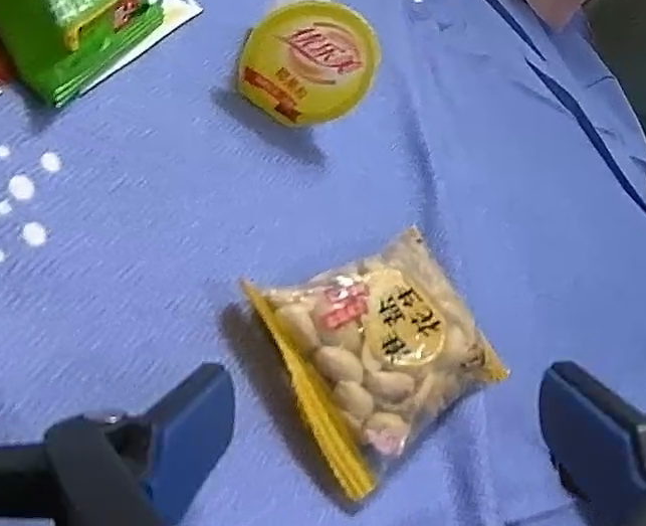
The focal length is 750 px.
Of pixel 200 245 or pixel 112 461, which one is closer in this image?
pixel 112 461

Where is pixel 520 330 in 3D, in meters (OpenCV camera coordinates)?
(0.080, 0.028, 0.298)

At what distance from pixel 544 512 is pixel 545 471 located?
19 mm

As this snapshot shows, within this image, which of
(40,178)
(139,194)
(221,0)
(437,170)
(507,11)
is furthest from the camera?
(507,11)

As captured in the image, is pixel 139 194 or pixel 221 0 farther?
pixel 221 0

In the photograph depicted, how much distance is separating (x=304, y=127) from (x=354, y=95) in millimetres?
22

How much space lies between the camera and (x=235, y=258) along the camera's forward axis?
0.683 ft

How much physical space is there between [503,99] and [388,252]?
21.0cm

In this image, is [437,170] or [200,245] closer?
[200,245]

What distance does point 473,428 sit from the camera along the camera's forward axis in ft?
0.796

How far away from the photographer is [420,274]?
0.245 meters

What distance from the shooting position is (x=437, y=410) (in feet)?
0.754

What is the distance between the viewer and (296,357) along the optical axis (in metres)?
0.200

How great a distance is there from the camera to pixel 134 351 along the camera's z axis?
17.0 cm

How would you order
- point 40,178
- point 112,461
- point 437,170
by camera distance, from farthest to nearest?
1. point 437,170
2. point 40,178
3. point 112,461

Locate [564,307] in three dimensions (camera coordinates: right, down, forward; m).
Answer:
(0.113, 0.022, 0.339)

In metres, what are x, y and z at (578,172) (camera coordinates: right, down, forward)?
(0.160, -0.056, 0.449)

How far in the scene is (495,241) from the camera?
321mm

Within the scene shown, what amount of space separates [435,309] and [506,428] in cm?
5.9

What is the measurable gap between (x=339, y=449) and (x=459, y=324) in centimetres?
7.1

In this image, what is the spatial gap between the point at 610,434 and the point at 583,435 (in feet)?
0.039

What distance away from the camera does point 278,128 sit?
253 millimetres

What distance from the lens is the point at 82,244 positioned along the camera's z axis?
0.571 ft
